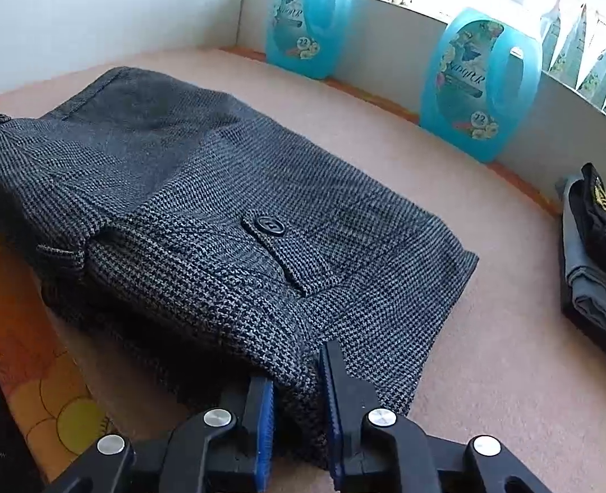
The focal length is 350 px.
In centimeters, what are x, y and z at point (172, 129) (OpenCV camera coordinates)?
(-10.1, -9.2, 24.5)

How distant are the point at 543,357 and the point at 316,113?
1.271 feet

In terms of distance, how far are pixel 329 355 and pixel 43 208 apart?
147mm

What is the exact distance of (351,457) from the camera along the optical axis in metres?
0.065

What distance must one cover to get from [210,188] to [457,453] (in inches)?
6.23

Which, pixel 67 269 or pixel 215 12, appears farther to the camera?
pixel 215 12

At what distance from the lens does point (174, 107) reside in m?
0.269

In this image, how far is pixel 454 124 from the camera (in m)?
0.458

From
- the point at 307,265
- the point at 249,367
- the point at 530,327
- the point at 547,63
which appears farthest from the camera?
the point at 547,63

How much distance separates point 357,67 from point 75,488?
68.1 centimetres

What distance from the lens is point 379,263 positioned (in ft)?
0.587

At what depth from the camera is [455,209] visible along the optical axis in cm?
33.7

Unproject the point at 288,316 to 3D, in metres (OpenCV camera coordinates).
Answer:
(-0.005, 0.025, 0.123)

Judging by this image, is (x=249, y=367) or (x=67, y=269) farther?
(x=67, y=269)

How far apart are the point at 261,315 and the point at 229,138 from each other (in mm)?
157

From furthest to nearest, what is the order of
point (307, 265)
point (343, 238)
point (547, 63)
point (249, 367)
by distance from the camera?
point (547, 63) → point (343, 238) → point (307, 265) → point (249, 367)

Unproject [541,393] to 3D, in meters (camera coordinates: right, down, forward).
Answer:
(0.177, 0.105, 0.191)

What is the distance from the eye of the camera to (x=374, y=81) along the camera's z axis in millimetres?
579

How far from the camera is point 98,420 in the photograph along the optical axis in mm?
129

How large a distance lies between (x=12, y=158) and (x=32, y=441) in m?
0.167

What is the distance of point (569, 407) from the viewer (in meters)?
0.185

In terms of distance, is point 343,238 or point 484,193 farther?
point 484,193

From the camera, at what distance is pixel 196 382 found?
13.7 centimetres
